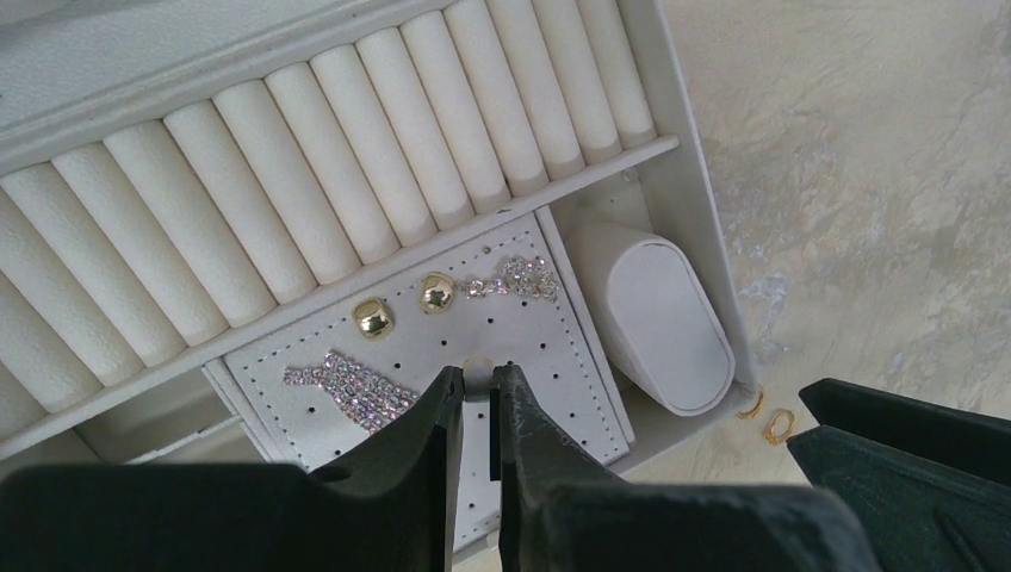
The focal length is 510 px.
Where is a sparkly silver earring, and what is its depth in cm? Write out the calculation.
Position in the image: (370, 398)
Endpoints: (338, 408), (361, 366)
Apparent span = sqrt((361 - 338)^2 + (408 - 366)^2) = 48 px
Actual span: about 1.5 cm
Depth = focal length * actual span / apparent span = 510 * 1.5 / 48 = 15.9 cm
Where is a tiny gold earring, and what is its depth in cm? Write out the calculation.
Position in the image: (373, 318)
Endpoints: (363, 300), (382, 337)
Apparent span = sqrt((382 - 363)^2 + (337 - 300)^2) = 42 px
Actual span: about 1.3 cm
Depth = focal length * actual span / apparent span = 510 * 1.3 / 42 = 15.8 cm
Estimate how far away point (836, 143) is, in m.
0.275
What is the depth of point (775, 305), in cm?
29.2
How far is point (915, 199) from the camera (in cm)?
30.1
